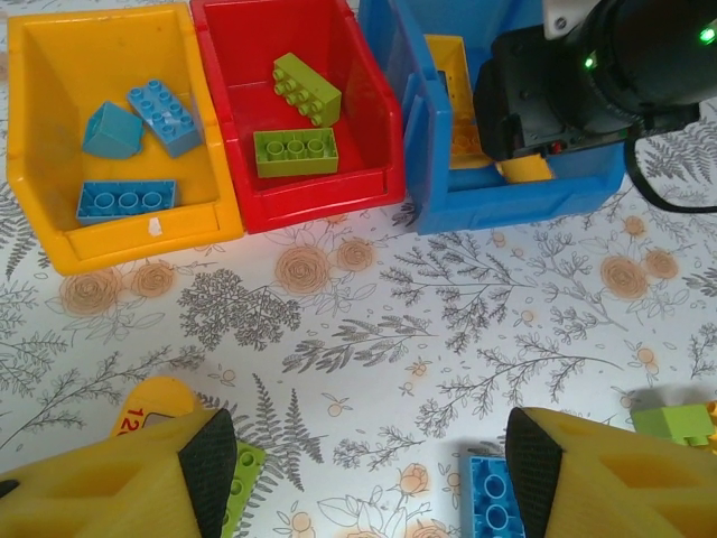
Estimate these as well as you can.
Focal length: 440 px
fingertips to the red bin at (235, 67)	0.112 m left / 0.065 m up / 0.343 m forward
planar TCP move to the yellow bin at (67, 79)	0.228 m left / 0.059 m up
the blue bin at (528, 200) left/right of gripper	right
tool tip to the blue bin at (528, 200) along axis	0.234 m
